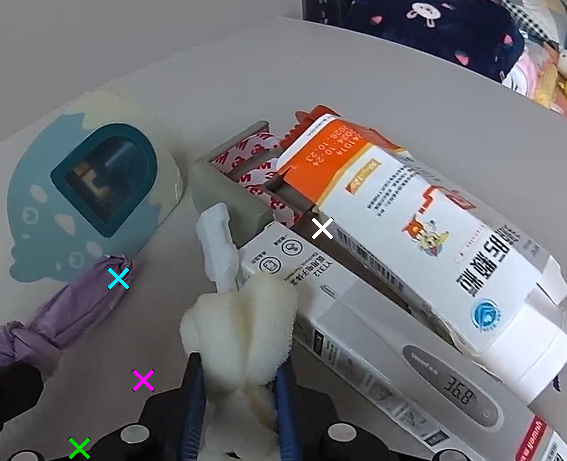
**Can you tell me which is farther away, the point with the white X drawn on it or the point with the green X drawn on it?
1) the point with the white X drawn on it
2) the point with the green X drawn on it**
1

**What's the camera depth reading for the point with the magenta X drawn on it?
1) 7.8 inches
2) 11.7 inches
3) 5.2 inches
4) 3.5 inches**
3

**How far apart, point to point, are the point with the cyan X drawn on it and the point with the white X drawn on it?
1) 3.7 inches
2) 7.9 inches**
1

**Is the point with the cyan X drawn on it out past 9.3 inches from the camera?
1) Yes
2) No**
2

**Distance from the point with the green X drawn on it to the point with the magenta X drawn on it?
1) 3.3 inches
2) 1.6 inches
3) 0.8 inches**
2

